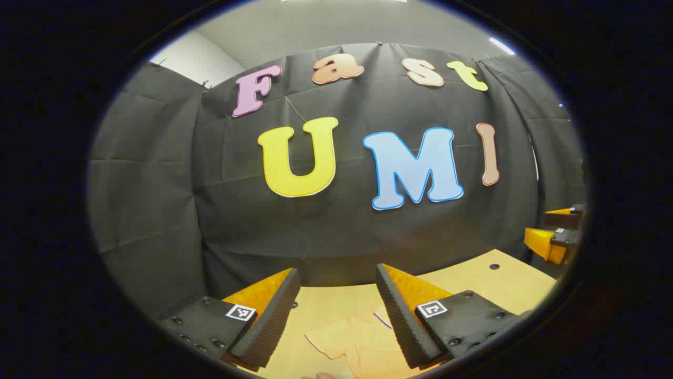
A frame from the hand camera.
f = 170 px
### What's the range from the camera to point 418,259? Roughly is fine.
0.63m.

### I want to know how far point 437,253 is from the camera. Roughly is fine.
0.61m.

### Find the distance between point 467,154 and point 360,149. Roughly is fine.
0.47m.

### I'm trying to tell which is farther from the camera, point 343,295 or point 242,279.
Point 242,279.

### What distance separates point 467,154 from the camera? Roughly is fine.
0.53m.

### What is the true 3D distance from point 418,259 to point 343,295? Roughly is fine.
0.37m.

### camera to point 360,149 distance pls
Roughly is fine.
0.66m.

